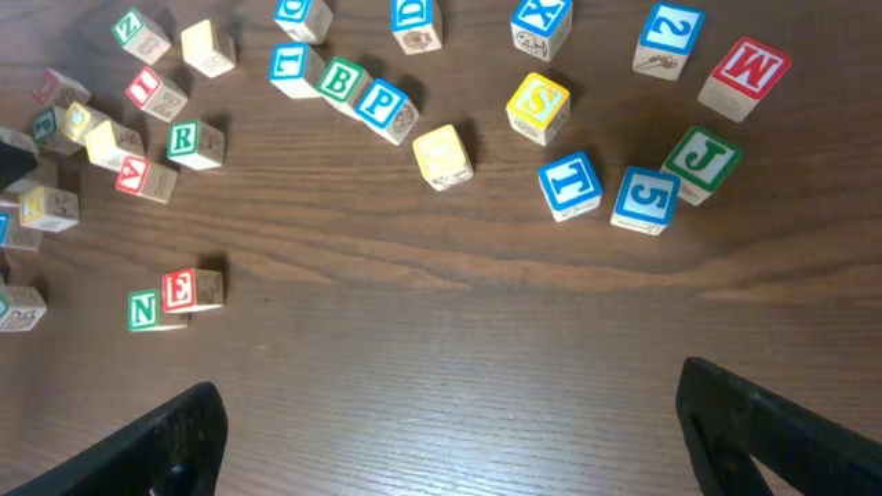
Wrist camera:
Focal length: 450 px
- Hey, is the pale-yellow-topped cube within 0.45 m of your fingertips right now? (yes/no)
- Yes
